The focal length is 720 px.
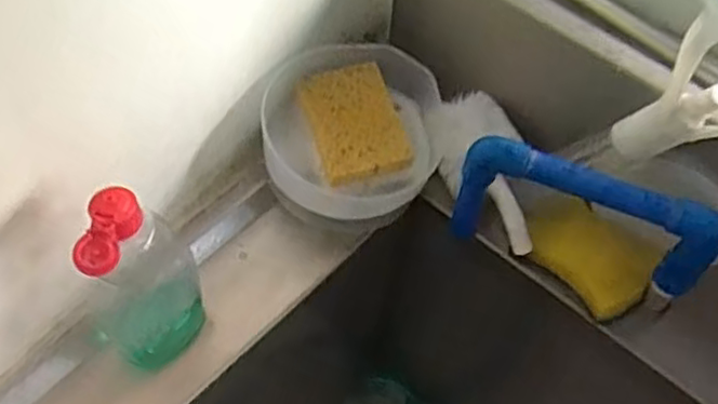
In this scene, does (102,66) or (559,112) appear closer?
(102,66)

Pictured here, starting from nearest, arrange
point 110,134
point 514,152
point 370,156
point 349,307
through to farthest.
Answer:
point 110,134 → point 514,152 → point 370,156 → point 349,307

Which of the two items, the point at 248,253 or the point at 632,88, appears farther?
the point at 248,253

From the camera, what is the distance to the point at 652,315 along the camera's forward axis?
56.3 cm

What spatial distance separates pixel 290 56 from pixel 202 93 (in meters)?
0.10

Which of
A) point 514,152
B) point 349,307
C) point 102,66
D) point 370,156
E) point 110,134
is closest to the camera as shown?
point 102,66

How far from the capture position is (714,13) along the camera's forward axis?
43.1cm

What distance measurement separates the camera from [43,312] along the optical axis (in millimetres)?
480

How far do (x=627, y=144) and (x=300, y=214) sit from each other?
25.3 cm

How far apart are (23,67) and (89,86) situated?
4.8 cm

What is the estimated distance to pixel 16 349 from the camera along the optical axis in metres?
0.48

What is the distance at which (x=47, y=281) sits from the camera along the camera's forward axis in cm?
47.1

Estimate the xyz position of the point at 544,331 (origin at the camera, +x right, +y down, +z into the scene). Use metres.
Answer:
(0.226, 0.158, 0.876)

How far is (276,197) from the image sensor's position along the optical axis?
596mm

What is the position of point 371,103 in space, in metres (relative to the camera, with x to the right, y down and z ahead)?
(0.010, -0.080, 0.580)

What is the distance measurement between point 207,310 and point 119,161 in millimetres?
135

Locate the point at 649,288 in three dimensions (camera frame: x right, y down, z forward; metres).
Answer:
(0.220, 0.066, 0.544)

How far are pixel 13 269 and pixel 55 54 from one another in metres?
0.14

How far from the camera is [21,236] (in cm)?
42.2

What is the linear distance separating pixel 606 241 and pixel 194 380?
32.7 centimetres

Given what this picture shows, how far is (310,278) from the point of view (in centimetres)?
55.5

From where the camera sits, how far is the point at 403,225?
0.86m

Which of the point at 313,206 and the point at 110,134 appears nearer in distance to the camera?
the point at 110,134
